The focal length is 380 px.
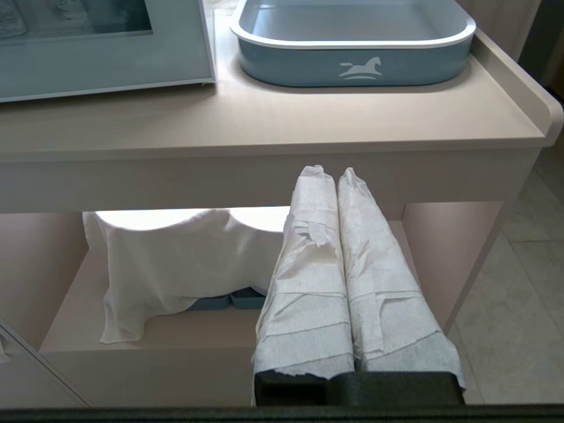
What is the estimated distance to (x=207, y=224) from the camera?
2.292 feet

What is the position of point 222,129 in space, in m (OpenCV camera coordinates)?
(-0.068, -0.095, 0.450)

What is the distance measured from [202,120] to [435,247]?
52.1cm

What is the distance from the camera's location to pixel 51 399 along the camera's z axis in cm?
93.3

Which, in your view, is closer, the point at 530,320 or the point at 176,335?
the point at 176,335

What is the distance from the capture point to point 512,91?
0.467m

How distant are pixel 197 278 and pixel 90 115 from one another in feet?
1.227

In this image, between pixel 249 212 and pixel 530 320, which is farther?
pixel 530 320

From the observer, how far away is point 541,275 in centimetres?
126.4

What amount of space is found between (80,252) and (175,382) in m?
0.379

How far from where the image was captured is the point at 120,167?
451mm

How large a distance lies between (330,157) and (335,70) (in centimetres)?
13.7

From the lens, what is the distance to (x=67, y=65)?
0.473 m

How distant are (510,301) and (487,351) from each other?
0.683 ft

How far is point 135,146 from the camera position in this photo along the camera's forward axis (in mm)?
434

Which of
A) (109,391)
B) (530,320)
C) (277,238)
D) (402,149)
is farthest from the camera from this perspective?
(530,320)

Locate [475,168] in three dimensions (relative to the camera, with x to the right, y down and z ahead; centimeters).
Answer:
(23.2, -5.1, 44.7)

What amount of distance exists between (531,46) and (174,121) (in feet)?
6.778

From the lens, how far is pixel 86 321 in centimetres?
83.1

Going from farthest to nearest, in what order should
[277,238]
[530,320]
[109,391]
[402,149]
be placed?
1. [530,320]
2. [109,391]
3. [277,238]
4. [402,149]

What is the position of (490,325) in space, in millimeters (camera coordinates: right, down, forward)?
(648, 354, 1155)

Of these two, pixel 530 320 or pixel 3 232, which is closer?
pixel 3 232

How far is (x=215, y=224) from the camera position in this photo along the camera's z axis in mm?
698
